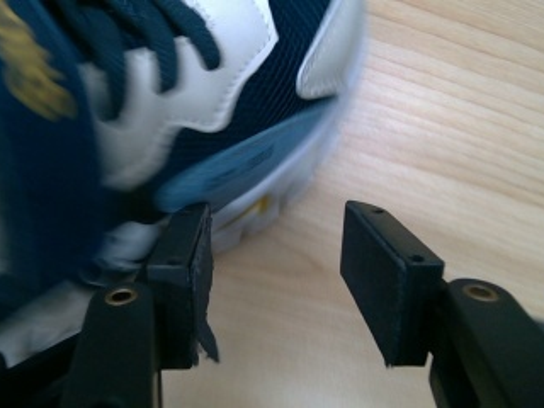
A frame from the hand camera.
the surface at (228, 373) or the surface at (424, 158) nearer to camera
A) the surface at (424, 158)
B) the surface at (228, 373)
B)
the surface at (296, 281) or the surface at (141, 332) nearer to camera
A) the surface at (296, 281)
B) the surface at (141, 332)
B)
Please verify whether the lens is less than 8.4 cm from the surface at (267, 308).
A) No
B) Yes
A)
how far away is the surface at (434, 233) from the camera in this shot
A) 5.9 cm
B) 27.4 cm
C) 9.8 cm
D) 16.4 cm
D)
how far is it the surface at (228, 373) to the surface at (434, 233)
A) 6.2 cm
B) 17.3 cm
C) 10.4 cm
C)
